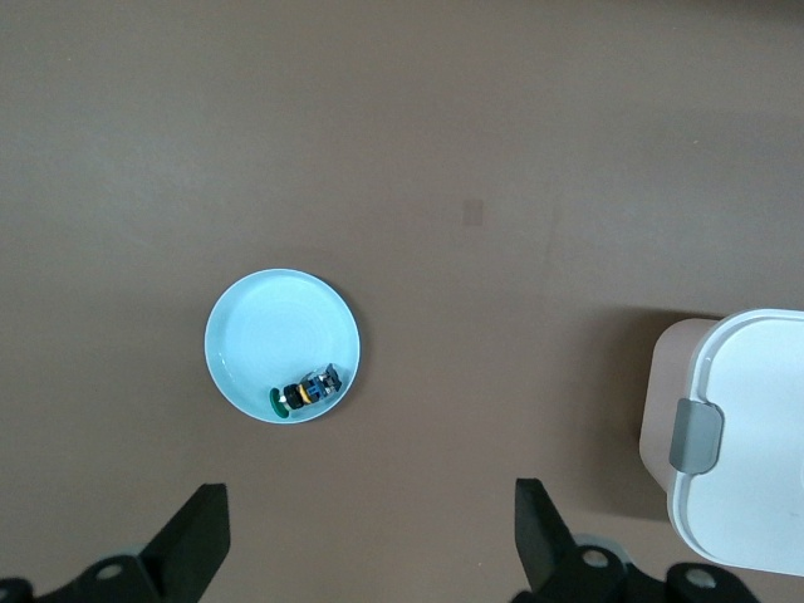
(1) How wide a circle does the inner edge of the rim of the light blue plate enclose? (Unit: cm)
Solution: Approx. 17.2 cm
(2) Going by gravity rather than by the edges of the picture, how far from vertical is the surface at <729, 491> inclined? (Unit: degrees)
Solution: Approx. 89°
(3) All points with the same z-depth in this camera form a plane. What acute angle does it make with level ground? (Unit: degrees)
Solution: Approx. 5°
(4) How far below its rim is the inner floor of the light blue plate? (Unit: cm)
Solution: Approx. 1.6 cm
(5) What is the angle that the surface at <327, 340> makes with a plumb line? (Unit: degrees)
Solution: Approx. 89°
